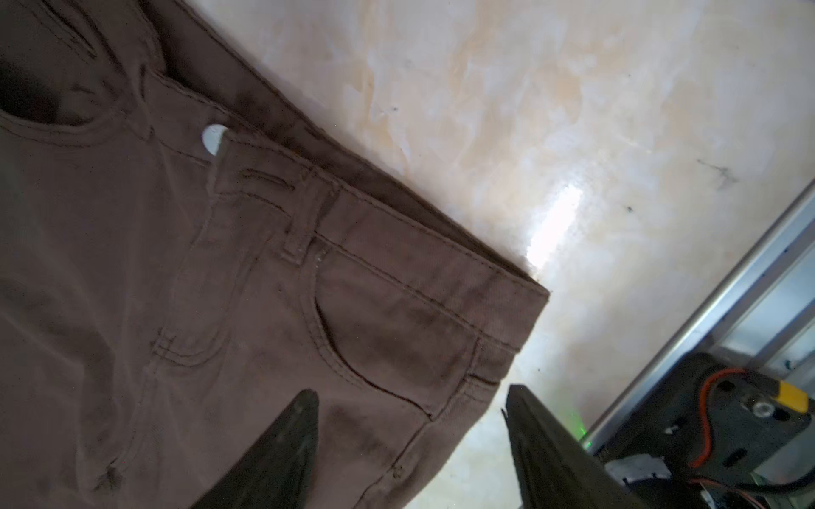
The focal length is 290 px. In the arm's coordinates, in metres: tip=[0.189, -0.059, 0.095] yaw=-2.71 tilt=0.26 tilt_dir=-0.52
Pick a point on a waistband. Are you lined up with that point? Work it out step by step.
Waistband: at (493, 303)
Going straight down, the gripper lands at: (431, 309)
Offset right in the picture ≈ 0.035 m
Offset up in the picture ≈ 0.006 m
Picture right, in the arm's axes = (cos(yaw), sin(yaw)) = (cos(-2.71), sin(-2.71)) = (-0.908, -0.418)
Picture up, in the arm's axes = (-sin(yaw), cos(yaw)) = (0.418, -0.908)
Move = offset right * picture right + offset up * picture up = 0.035 * (-0.908, -0.418) + 0.006 * (0.418, -0.908) = (-0.029, -0.020) m
Target = tip + move = (0.189, -0.059) + (-0.029, -0.020) = (0.160, -0.079) m
Length of the move = sqrt((-0.029)^2 + (-0.020)^2) = 0.035 m
Lined up (within 0.02 m)? 0.035 >= 0.02, so no
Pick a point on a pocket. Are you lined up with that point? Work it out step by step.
Pocket: at (389, 340)
Going straight down, the gripper lands at: (431, 309)
Offset right in the picture ≈ -0.025 m
Offset up in the picture ≈ -0.020 m
Picture right, in the arm's axes = (cos(yaw), sin(yaw)) = (cos(-2.71), sin(-2.71)) = (-0.908, -0.418)
Picture up, in the arm's axes = (-sin(yaw), cos(yaw)) = (0.418, -0.908)
Move = offset right * picture right + offset up * picture up = -0.025 * (-0.908, -0.418) + (-0.020) * (0.418, -0.908) = (0.014, 0.029) m
Target = tip + move = (0.189, -0.059) + (0.014, 0.029) = (0.203, -0.030) m
Length of the move = sqrt(0.014^2 + 0.029^2) = 0.032 m
Lined up (within 0.02 m)? 0.032 >= 0.02, so no
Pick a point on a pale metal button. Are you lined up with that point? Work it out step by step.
Pale metal button: at (213, 131)
Going straight down, the gripper lands at: (431, 309)
Offset right in the picture ≈ -0.124 m
Offset up in the picture ≈ 0.092 m
Picture right, in the arm's axes = (cos(yaw), sin(yaw)) = (cos(-2.71), sin(-2.71)) = (-0.908, -0.418)
Picture up, in the arm's axes = (-sin(yaw), cos(yaw)) = (0.418, -0.908)
Move = offset right * picture right + offset up * picture up = -0.124 * (-0.908, -0.418) + 0.092 * (0.418, -0.908) = (0.151, -0.032) m
Target = tip + move = (0.189, -0.059) + (0.151, -0.032) = (0.340, -0.091) m
Length of the move = sqrt(0.151^2 + (-0.032)^2) = 0.154 m
Lined up (within 0.02 m)? 0.154 >= 0.02, so no
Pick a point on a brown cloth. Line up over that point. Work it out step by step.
Brown cloth: at (207, 285)
Going straight down, the gripper lands at: (431, 309)
Offset right in the picture ≈ -0.145 m
Offset up in the picture ≈ 0.005 m
Picture right, in the arm's axes = (cos(yaw), sin(yaw)) = (cos(-2.71), sin(-2.71)) = (-0.908, -0.418)
Picture up, in the arm's axes = (-sin(yaw), cos(yaw)) = (0.418, -0.908)
Move = offset right * picture right + offset up * picture up = -0.145 * (-0.908, -0.418) + 0.005 * (0.418, -0.908) = (0.134, 0.056) m
Target = tip + move = (0.189, -0.059) + (0.134, 0.056) = (0.323, -0.003) m
Length of the move = sqrt(0.134^2 + 0.056^2) = 0.145 m
Lined up already (within 0.02 m)? 0.145 >= 0.02, so no
